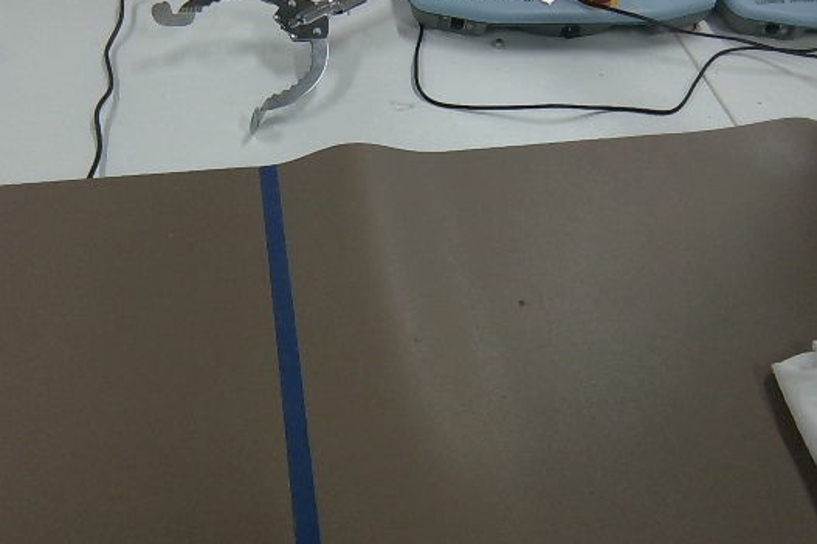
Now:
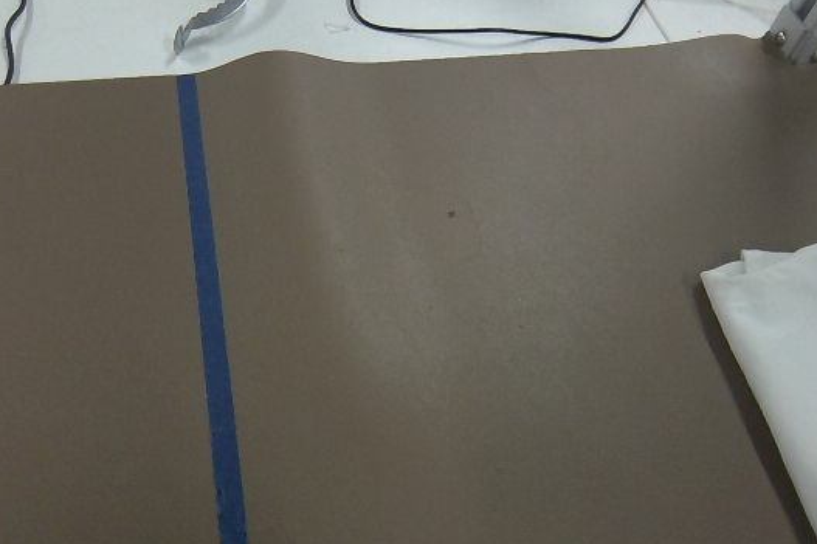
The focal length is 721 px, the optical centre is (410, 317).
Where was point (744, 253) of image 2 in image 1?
[816, 344]
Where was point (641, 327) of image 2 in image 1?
[713, 420]
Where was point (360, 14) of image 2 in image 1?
[425, 92]
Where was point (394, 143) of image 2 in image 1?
[465, 231]
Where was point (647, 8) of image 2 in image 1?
[706, 80]
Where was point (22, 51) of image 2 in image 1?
[109, 133]
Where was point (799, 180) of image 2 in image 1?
out of view
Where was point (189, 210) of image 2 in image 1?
[273, 298]
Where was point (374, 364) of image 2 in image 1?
[449, 455]
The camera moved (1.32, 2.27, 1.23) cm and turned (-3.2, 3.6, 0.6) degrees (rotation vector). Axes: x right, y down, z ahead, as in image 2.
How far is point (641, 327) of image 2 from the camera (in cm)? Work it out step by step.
Match in image 1: (713, 420)
Lens distortion: small
Corrected for the turn = (713, 420) rotated by (3.2, -3.6, -0.6) degrees = (660, 374)
Shift in y = 374 - 327 = 47 px
Pixels from centre = 374 - 317 = 57 px
Depth = (focal length * move down - pixels from centre * move ahead) / shift = (721 * 2.27 - 57 * 1.23) / 47 = (1636.67 - 70.11) / 47 = 1566.56 / 47 = 33.3 cm
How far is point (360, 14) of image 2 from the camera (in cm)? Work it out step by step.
Match in image 1: (425, 92)
Lens distortion: small
Corrected for the turn = (425, 92) rotated by (3.2, -3.6, -0.6) degrees = (377, 47)
Shift in y = 47 - 14 = 33 px
Pixels from centre = 47 - 317 = -270 px
Depth = (focal length * move down - pixels from centre * move ahead) / shift = (721 * 2.27 - (-270) * 1.23) / 33 = (1636.67 - (-332.1)) / 33 = 1968.77 / 33 = 59.7 cm
